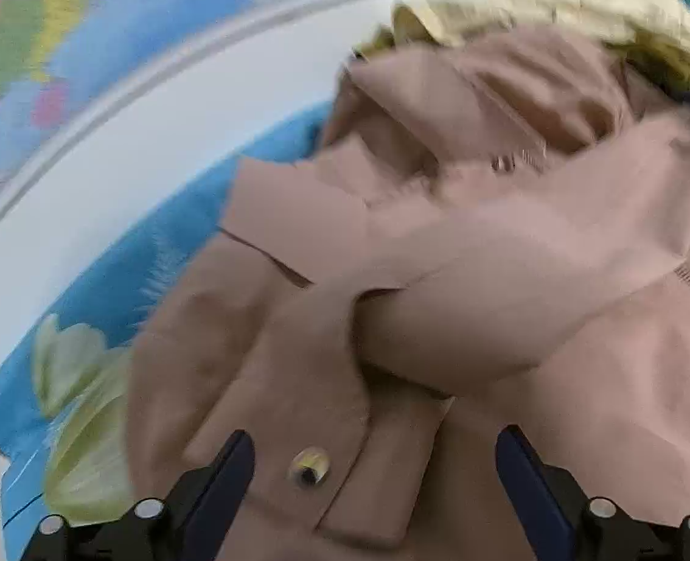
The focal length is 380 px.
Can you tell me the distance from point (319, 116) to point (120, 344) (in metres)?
0.273

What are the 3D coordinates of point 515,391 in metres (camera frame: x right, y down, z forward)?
(0.071, 0.045, 0.138)

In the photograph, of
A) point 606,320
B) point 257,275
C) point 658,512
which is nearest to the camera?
point 658,512

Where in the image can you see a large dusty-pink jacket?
[493, 294]

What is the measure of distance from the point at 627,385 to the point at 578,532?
0.331 ft

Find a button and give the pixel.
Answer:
(310, 466)

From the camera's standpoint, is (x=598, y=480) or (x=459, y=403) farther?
(x=459, y=403)

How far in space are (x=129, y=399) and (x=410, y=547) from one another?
0.472ft

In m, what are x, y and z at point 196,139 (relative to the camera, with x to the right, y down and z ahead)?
(-0.125, -0.121, 0.281)

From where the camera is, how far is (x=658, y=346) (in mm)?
128

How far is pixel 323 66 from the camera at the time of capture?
0.303 m

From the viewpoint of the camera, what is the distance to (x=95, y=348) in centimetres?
28.0

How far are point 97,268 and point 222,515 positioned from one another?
0.893ft

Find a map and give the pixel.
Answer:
(6, 38)

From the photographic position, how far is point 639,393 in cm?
11.8

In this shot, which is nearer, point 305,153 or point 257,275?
point 257,275

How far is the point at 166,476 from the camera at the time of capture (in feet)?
0.446

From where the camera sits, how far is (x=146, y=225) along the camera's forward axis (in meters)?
0.281

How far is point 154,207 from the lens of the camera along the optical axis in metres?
0.286

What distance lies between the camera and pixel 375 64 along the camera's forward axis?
224 mm
